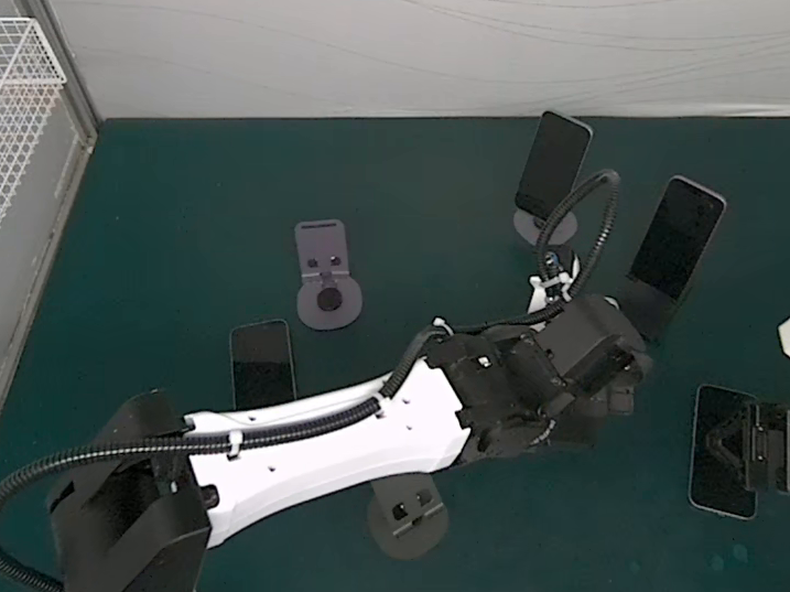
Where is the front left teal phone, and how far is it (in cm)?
(718, 450), 66.5 cm
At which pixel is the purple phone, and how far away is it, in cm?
(671, 256), 98.0 cm
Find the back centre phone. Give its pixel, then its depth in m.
(558, 150), 1.013 m
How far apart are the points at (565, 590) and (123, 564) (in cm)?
53.7
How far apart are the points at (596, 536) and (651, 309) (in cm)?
30.1
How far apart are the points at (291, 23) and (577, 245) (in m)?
0.50
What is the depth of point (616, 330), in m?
0.61
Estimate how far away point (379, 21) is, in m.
1.12
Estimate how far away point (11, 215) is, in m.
0.72
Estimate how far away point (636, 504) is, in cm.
86.7
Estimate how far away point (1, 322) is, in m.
1.04
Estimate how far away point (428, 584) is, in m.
0.83
